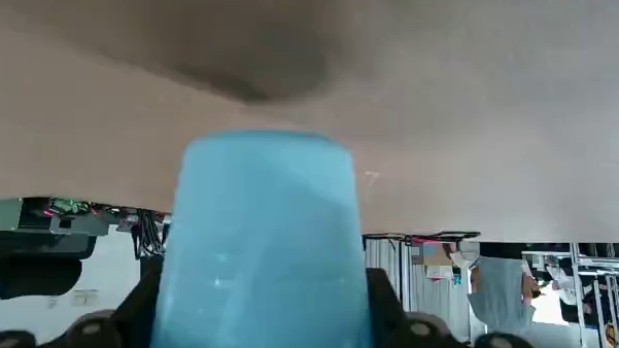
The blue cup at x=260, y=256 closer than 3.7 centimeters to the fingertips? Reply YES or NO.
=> NO
